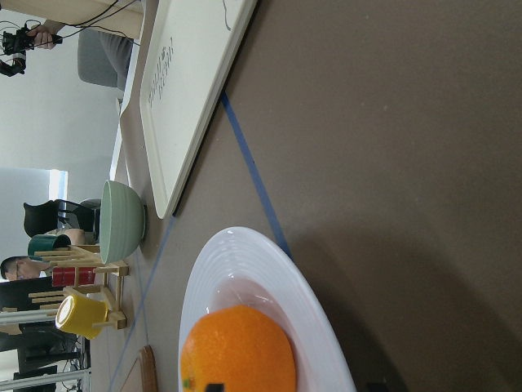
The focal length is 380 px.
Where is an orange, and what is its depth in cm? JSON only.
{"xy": [236, 347], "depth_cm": 19.5}
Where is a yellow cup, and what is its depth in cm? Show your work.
Pixel: (78, 310)
Edge pixels: (59, 308), (101, 322)
Size in pixels = √((101 − 59)² + (322 − 308)²) = 44 px
True size ≈ 8.4 cm
Distance = focal length × true size ÷ size in pixels = 380 × 8.4 ÷ 44 = 72.5 cm
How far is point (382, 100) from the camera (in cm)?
17.6
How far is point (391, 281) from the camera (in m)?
0.167
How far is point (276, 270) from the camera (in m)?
0.184
